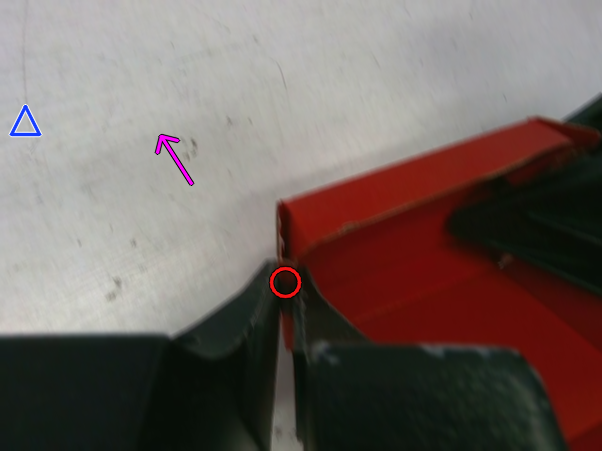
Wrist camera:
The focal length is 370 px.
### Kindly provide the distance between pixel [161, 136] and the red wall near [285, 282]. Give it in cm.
approx. 11.6 cm

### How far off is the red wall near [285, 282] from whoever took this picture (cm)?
approx. 11.8 cm

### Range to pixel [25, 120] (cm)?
approx. 17.1 cm

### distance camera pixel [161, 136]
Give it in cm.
approx. 18.9 cm

